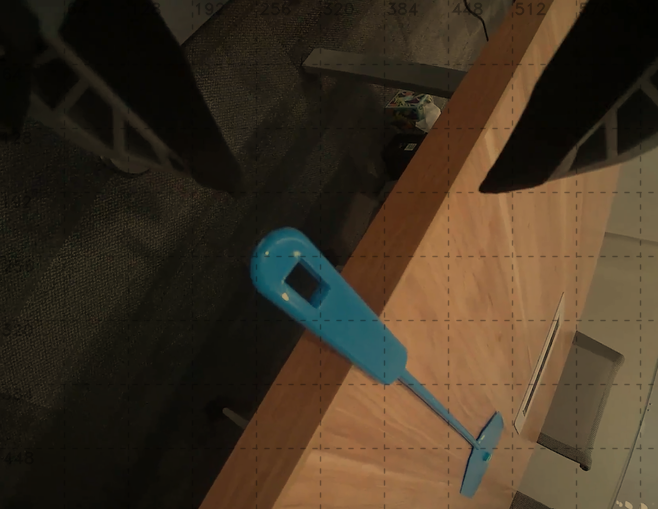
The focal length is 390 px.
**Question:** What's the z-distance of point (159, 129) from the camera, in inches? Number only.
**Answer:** 3.1

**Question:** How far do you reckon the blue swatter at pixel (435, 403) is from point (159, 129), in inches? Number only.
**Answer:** 9.1

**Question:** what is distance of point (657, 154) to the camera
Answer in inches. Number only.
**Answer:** 78.2

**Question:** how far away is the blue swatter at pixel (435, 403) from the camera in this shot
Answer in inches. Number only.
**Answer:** 9.6

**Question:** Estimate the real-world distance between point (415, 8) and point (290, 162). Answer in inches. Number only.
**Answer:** 32.7

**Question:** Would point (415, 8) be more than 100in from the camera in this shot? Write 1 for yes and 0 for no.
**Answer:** 0

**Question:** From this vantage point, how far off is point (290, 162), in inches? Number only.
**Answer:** 42.6

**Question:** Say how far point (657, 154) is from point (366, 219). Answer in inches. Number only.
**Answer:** 77.8

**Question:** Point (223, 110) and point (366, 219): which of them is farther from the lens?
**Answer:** point (366, 219)

